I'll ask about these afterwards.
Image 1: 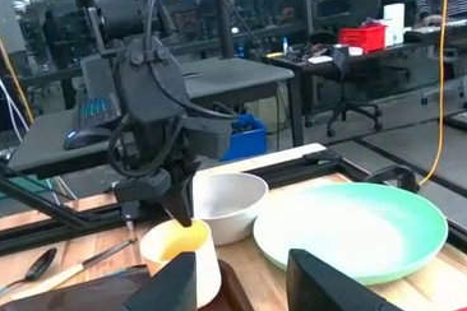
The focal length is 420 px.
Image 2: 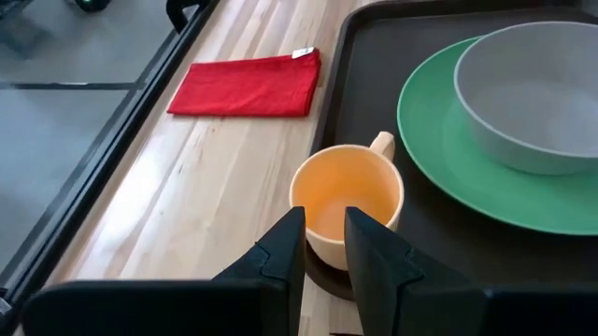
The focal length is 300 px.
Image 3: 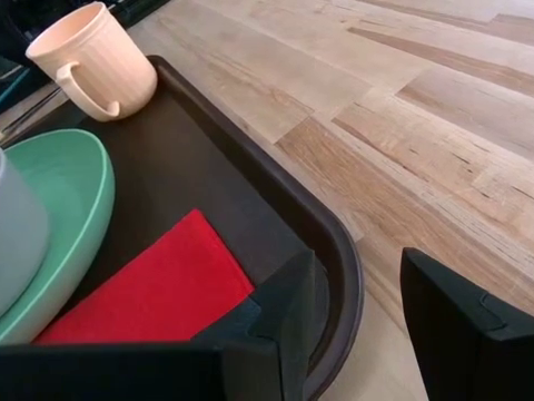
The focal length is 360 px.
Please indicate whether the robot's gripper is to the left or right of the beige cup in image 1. right
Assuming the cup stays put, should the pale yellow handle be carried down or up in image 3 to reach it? up
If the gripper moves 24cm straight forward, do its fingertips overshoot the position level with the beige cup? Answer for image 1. no
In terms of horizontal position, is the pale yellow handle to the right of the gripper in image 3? no
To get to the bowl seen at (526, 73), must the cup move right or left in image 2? right
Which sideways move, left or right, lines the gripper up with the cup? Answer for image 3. left
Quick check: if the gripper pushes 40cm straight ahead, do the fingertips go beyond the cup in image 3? yes
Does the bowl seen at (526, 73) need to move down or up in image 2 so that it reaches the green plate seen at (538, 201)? down
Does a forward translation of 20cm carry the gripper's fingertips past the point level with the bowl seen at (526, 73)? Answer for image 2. no
